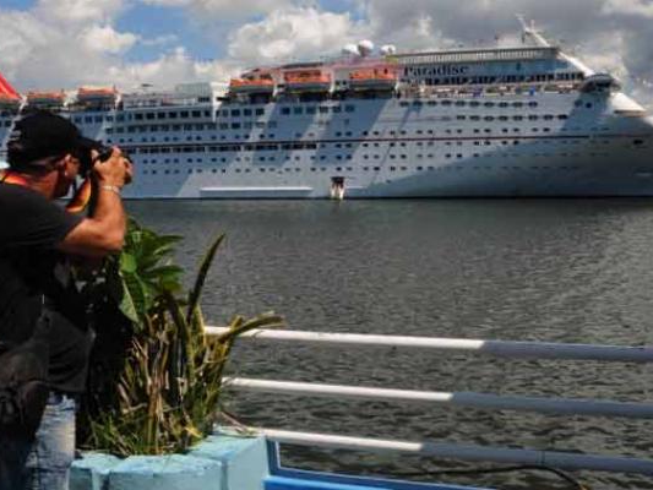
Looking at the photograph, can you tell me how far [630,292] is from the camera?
15472 millimetres

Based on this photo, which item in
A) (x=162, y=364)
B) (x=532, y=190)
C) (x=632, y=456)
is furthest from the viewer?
(x=532, y=190)

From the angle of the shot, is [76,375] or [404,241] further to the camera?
[404,241]

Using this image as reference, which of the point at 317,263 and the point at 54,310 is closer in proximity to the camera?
the point at 54,310

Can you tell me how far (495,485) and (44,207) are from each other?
4.58 m

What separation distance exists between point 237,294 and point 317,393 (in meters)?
12.5

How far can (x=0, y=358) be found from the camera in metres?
2.04

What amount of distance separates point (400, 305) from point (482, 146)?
3219 centimetres

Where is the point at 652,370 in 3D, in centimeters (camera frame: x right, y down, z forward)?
(317, 122, 927)

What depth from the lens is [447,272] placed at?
17860 mm

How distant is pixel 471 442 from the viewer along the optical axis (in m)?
7.06

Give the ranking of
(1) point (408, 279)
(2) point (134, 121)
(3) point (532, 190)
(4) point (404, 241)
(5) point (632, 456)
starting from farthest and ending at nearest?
(2) point (134, 121), (3) point (532, 190), (4) point (404, 241), (1) point (408, 279), (5) point (632, 456)

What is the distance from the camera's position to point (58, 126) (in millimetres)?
2200

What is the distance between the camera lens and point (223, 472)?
8.67 ft

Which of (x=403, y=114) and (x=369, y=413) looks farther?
(x=403, y=114)

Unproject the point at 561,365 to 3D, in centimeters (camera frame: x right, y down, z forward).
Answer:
(235, 121, 949)

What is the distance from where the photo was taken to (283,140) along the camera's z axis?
4923 centimetres

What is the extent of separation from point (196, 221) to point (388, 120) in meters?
16.5

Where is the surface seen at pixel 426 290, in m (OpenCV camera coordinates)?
(1.65, 0.76, 15.49)

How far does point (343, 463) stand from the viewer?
21.2ft

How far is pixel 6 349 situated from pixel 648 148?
145 ft

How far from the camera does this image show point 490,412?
7751 millimetres

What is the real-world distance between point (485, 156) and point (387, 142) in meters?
5.16
